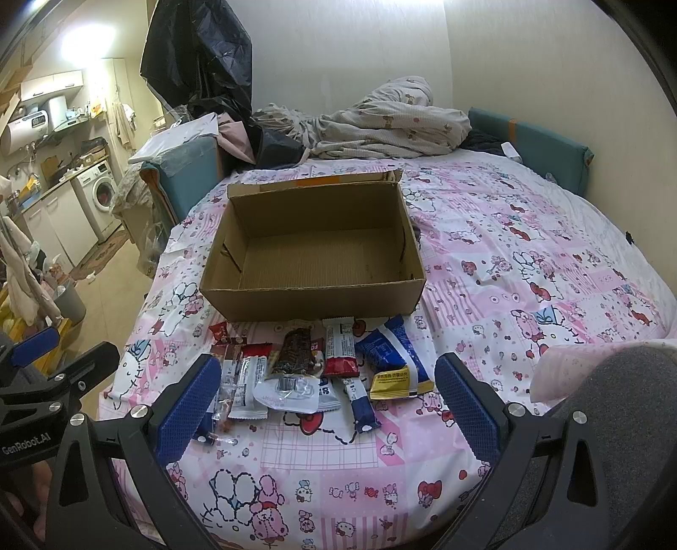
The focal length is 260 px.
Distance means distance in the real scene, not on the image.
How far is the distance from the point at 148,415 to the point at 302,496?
0.205 meters

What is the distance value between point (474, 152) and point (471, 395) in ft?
4.420

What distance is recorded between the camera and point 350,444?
0.227 m

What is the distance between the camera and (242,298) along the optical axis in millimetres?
315

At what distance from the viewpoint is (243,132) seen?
39.77 inches

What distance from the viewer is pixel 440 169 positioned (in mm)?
806

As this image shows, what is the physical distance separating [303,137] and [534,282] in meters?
1.200

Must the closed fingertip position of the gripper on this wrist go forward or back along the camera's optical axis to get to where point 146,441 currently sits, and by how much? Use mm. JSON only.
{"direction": "back", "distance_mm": 78}

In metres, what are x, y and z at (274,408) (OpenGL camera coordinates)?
(-0.055, -0.130, -0.240)

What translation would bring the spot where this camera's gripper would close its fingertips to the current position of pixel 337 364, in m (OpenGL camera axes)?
(0.009, -0.059, -0.159)

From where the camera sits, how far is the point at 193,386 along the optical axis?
83 millimetres

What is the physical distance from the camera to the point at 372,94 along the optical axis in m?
1.107

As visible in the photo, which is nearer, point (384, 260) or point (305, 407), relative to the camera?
point (305, 407)

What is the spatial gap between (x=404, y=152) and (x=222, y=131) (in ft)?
2.597

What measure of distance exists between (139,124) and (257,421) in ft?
12.248

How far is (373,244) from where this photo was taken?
1.447 ft

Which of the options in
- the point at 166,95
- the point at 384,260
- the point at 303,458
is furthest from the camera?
the point at 166,95

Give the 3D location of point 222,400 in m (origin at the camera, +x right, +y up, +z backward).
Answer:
(-0.125, -0.142, -0.269)

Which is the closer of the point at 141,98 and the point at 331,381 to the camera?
the point at 331,381

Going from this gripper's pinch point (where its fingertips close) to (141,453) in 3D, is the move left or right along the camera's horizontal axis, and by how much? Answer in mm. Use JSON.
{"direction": "left", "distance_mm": 52}

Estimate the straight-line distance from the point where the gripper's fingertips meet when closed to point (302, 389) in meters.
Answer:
0.154

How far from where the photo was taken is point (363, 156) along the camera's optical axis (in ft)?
3.237

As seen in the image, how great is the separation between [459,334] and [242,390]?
0.277 meters

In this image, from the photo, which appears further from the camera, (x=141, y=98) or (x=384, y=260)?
(x=141, y=98)

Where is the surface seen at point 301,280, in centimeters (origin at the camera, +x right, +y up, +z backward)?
(-4.3, 0.2, -41.7)

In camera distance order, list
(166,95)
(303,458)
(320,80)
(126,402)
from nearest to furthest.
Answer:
1. (303,458)
2. (126,402)
3. (166,95)
4. (320,80)

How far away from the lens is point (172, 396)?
7.5cm
